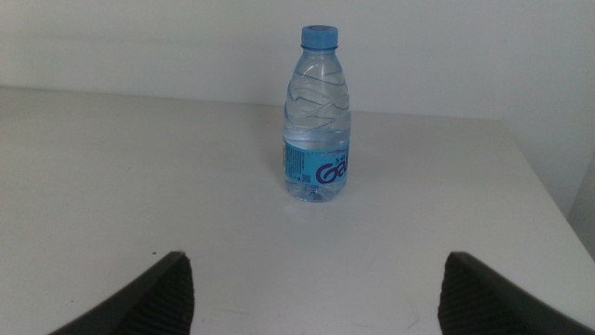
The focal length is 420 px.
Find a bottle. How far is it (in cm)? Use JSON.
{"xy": [317, 125], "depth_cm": 38.1}
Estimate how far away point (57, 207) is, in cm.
41.2
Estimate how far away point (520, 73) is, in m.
0.58
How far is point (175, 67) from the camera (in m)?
0.64
